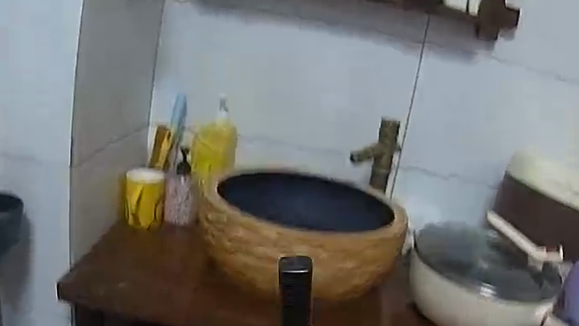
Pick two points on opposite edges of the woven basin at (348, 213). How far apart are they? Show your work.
Real size ≈ 34.4 cm
Edges: (200, 226), (402, 242)
Apparent size = √((402 - 200)² + (242 - 226)²) = 203 px
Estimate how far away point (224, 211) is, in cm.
84.0
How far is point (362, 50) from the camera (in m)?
1.099
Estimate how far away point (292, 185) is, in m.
1.102
